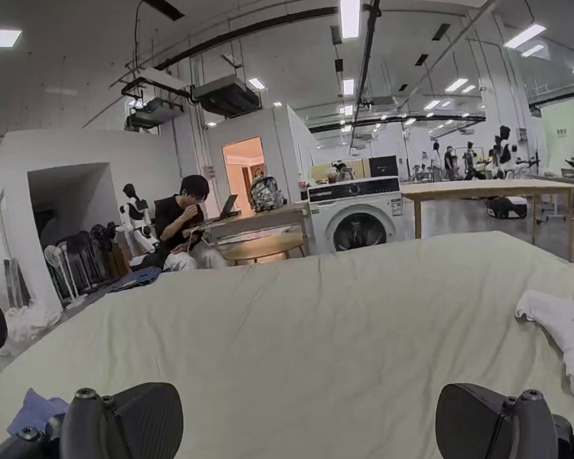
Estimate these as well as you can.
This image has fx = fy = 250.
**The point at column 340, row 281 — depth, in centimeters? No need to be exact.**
about 74 centimeters

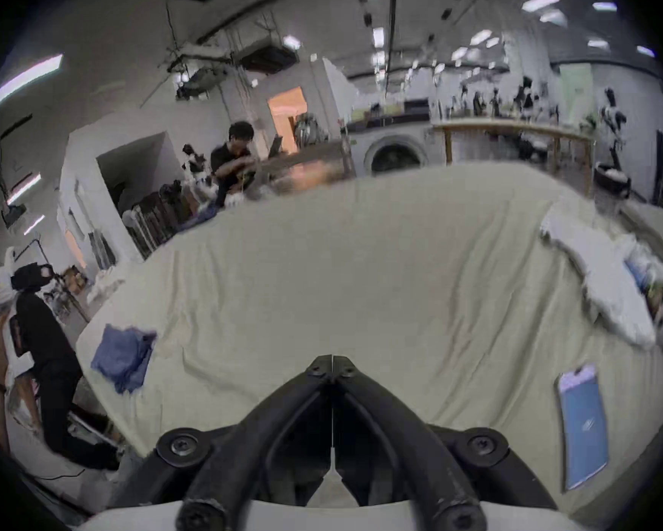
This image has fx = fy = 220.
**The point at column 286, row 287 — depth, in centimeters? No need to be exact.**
about 43 centimeters

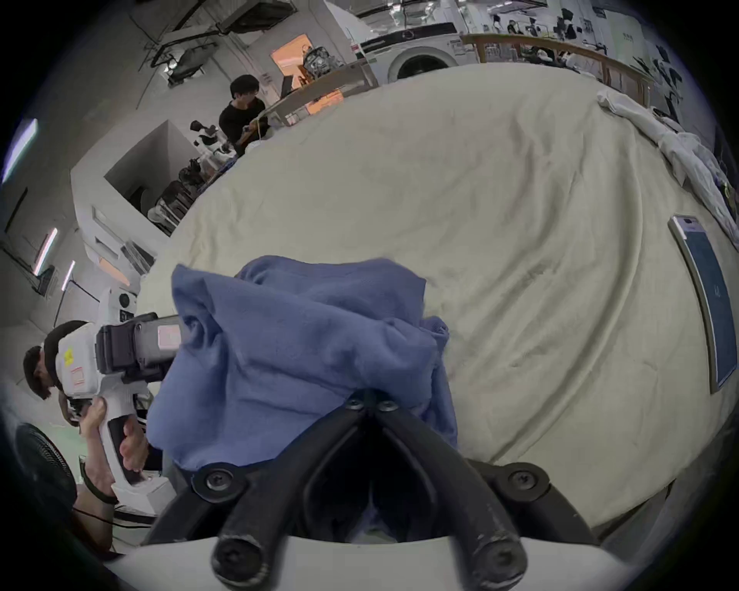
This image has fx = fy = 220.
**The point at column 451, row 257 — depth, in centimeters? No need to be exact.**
about 14 centimeters

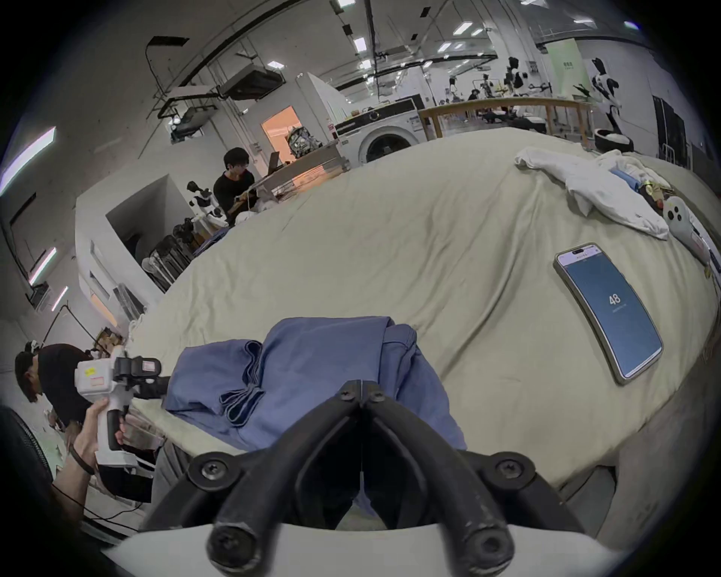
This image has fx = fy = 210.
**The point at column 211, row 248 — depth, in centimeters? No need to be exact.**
about 103 centimeters

